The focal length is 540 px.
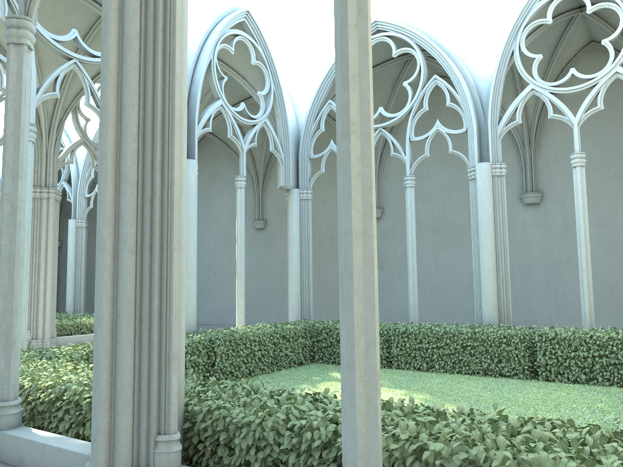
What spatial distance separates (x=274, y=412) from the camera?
3.36 meters

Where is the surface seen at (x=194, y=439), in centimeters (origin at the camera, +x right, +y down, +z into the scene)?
(-79, 139, 364)

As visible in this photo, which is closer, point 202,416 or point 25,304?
point 202,416

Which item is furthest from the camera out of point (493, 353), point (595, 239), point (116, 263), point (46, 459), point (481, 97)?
point (595, 239)

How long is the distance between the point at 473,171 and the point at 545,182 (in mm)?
4328

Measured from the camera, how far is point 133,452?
3291 millimetres

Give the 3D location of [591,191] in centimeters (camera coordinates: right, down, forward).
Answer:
(700, -104, 1349)

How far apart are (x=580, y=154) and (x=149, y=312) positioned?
8.94 m

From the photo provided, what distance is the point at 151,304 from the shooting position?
11.1 ft

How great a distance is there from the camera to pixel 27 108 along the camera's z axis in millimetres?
4721

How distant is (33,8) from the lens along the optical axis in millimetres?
4757

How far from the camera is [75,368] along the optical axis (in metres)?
5.67

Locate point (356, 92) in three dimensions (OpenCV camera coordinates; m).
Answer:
(0.23, -0.71, 2.71)

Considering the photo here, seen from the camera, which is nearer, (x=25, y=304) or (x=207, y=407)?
(x=207, y=407)

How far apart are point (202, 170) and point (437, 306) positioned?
10.8 metres

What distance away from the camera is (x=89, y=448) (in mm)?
3785

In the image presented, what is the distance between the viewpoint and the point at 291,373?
33.0ft

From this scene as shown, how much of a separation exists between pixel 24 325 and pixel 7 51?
4.20m

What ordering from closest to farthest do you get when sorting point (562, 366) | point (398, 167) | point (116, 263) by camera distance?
point (116, 263) → point (562, 366) → point (398, 167)

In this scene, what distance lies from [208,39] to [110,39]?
796 centimetres

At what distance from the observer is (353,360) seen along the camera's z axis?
2572 mm

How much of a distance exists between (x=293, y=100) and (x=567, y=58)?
709cm

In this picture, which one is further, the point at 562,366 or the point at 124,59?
the point at 562,366
